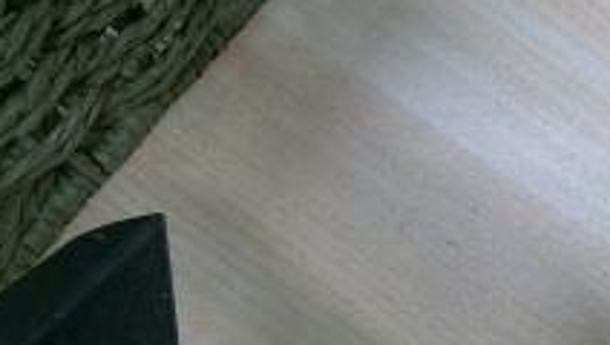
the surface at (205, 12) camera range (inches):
5
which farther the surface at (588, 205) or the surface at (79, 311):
surface at (588, 205)
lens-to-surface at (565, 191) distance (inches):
5
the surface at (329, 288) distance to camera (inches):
5
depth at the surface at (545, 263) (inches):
4
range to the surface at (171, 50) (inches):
5
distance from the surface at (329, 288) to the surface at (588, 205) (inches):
2
